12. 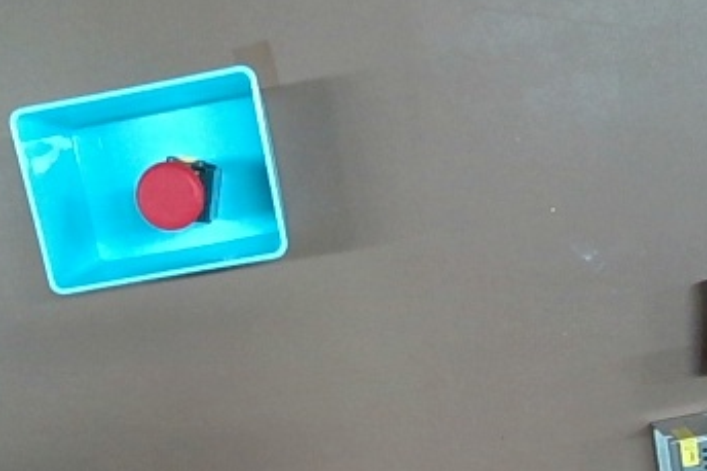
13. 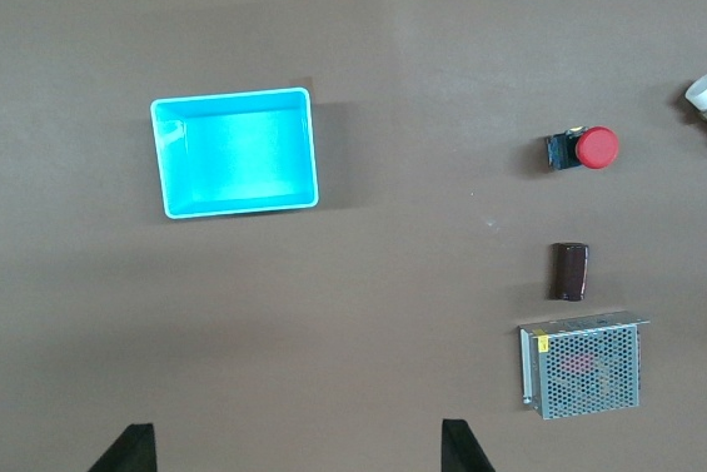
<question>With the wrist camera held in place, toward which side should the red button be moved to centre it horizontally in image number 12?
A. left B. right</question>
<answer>B.</answer>
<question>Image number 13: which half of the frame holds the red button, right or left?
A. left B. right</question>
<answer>B.</answer>
